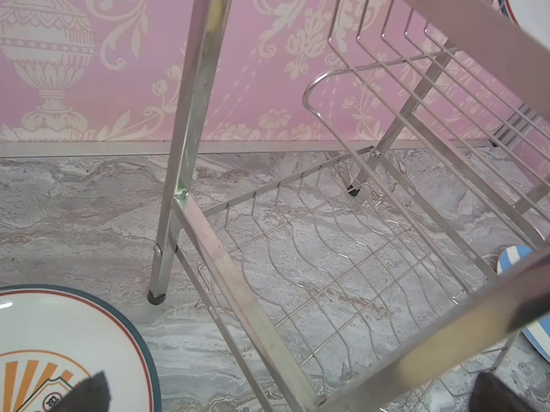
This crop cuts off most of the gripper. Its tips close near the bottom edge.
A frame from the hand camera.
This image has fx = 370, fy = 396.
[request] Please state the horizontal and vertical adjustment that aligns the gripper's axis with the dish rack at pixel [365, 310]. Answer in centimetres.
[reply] right: 8.8 centimeters, then down: 23.1 centimeters
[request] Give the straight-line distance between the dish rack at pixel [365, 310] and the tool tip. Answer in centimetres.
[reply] roughly 35.9 centimeters
